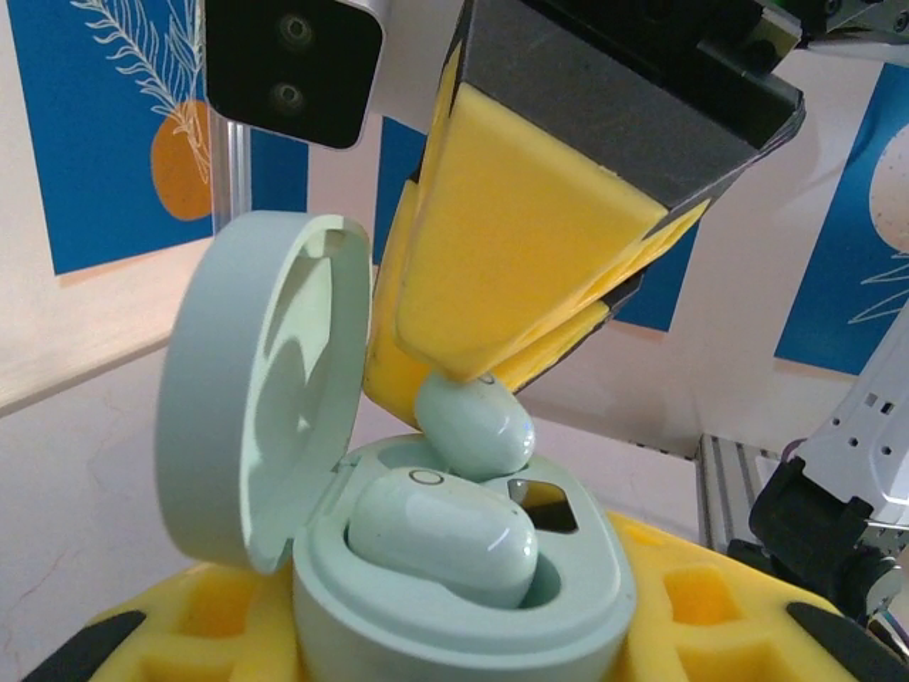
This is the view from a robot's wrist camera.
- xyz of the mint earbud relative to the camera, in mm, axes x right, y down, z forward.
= (3, 13, 84)
